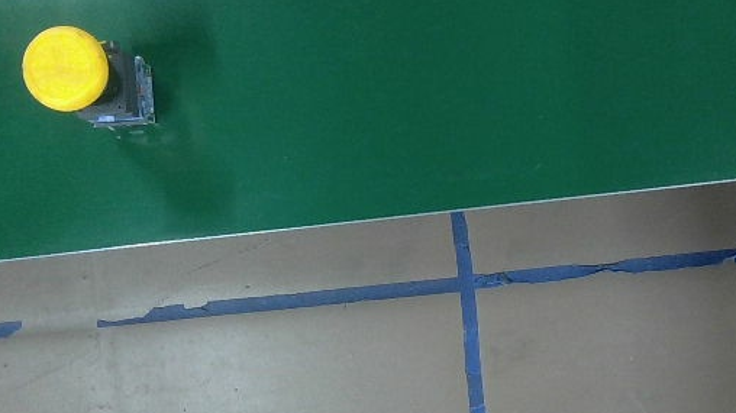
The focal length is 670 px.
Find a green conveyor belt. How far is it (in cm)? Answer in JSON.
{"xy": [691, 52], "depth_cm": 38.0}
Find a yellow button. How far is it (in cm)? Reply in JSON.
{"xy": [67, 74], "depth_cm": 32.0}
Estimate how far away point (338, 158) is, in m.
0.382
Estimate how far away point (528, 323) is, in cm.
45.6
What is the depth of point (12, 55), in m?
0.379
